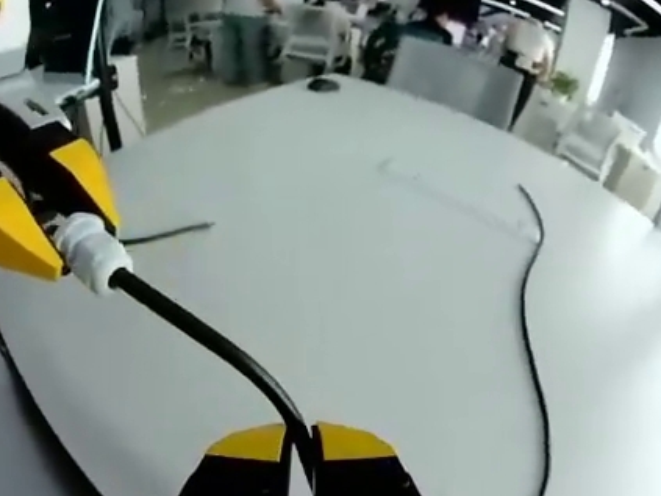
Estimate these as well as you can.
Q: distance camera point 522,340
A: 12.5 in
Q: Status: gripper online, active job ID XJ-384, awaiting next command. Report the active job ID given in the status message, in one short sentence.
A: The active job ID is XJ-384.
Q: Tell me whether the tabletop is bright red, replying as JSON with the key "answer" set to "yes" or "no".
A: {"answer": "no"}
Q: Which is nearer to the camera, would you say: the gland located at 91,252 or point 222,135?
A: the gland located at 91,252
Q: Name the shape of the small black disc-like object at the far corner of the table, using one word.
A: Round
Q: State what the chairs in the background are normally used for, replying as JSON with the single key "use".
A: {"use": "sitting on"}
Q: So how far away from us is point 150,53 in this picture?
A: 144.0 in
